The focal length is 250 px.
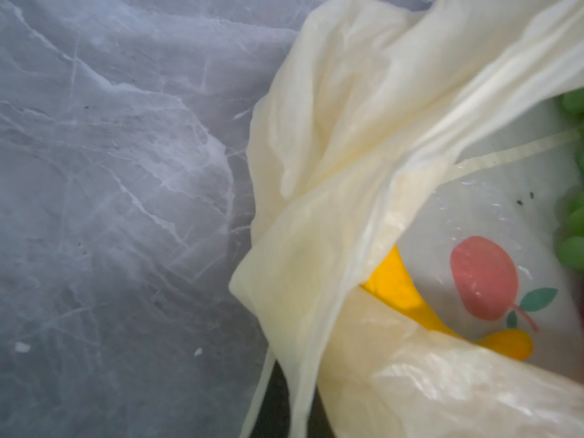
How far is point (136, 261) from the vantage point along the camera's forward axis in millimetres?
115

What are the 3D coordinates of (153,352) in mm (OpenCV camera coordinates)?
(-60, 54, 107)

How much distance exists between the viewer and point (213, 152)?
13.4cm

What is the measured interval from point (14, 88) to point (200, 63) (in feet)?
0.305

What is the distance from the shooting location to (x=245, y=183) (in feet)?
0.433

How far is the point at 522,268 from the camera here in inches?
5.85

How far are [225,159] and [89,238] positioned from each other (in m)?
0.072

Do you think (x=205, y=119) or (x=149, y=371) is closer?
(x=149, y=371)

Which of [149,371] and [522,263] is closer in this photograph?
[149,371]

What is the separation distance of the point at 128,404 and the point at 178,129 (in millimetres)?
122

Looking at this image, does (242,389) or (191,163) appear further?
(191,163)

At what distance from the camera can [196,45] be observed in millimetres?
150

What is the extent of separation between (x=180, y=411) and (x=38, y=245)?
93 millimetres

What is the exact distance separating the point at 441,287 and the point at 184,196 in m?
0.146

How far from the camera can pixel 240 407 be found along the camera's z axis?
0.106 m

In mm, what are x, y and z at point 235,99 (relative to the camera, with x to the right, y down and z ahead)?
(-33, -65, 144)

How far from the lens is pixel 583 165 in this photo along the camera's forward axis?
0.166 m

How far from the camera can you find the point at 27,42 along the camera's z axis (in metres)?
0.135

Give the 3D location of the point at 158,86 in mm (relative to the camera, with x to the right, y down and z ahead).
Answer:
(-75, -70, 139)

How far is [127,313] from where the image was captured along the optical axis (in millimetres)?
109

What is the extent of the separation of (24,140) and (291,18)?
165 millimetres
